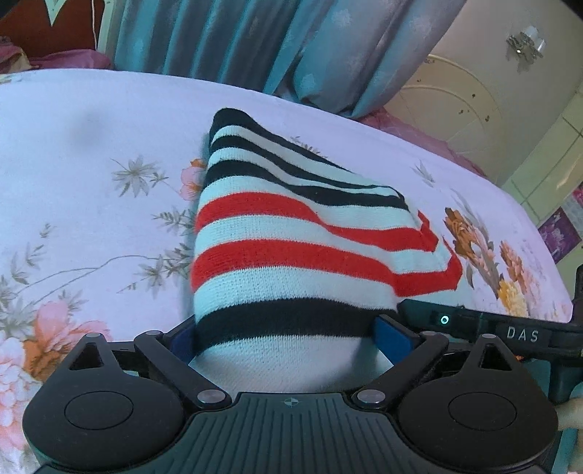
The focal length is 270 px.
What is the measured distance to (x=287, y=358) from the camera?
10.5cm

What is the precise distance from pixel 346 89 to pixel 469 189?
1.000 metres

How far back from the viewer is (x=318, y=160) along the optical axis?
25.7 cm

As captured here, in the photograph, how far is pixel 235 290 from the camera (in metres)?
0.113

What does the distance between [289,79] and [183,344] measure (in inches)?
54.03

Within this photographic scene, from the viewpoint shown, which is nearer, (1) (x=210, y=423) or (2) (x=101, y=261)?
(1) (x=210, y=423)

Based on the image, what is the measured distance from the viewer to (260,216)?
146 millimetres

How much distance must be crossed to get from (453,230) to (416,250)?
19.5 cm

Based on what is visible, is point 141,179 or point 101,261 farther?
point 141,179

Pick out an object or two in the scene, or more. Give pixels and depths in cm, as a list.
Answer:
- small knit garment (292, 248): 13.8 cm
- floral bedsheet (91, 153): 18.0 cm

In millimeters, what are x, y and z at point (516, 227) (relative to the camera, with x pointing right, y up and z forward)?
(536, 57, 483)

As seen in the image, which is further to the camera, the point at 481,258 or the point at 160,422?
the point at 481,258

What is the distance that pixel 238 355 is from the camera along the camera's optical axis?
0.332 ft

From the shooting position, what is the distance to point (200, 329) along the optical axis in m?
0.109

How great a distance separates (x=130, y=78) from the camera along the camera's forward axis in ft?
0.878

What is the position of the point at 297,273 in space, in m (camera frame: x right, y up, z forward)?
(0.003, -0.010, 0.129)

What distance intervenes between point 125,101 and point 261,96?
0.192 meters

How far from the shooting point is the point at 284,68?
3.586ft
